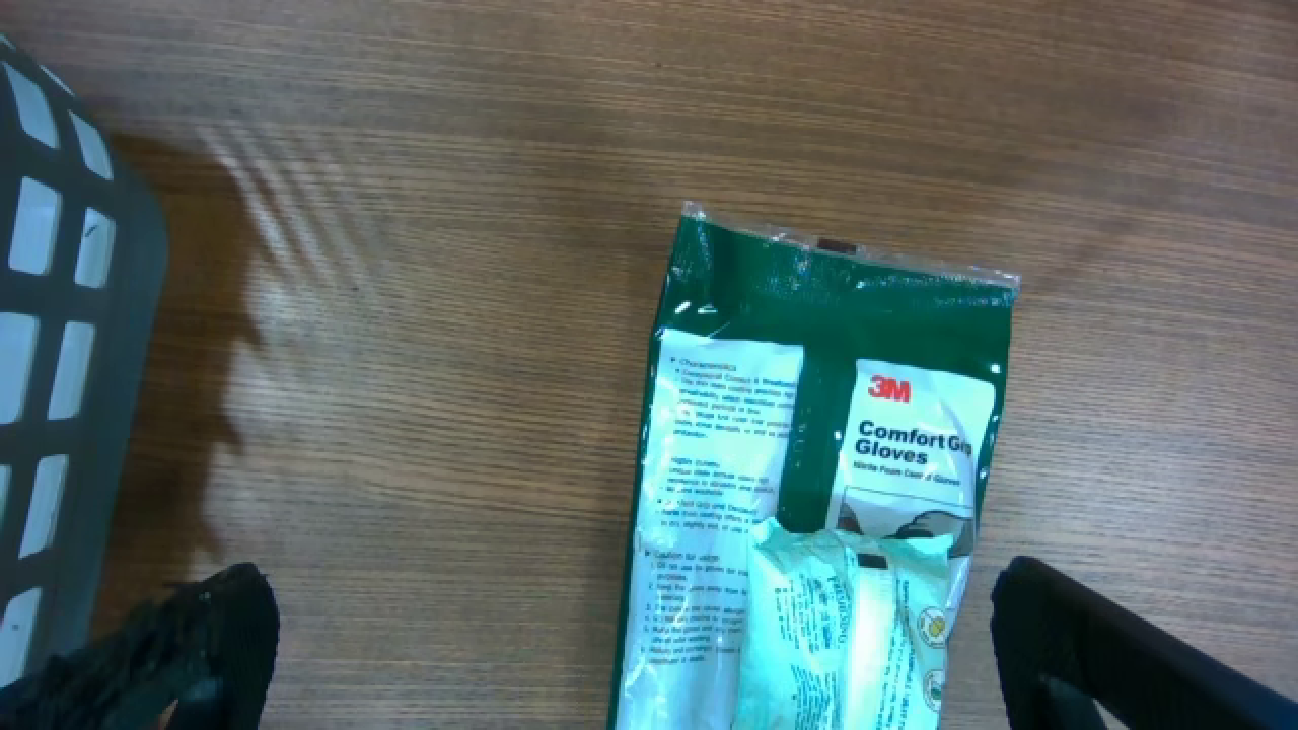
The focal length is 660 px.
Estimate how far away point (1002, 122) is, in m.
0.268
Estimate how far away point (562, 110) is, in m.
0.247
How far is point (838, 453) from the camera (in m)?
0.236
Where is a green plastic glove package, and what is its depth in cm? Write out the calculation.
Pixel: (832, 343)
Opposite edges: (640, 463), (976, 532)
Size in the image = √((976 − 640)² + (532 − 463)²) = 343 px
True size ≈ 12.7 cm
Distance = focal length × true size ÷ size in the image = 660 × 12.7 ÷ 343 = 24.4 cm
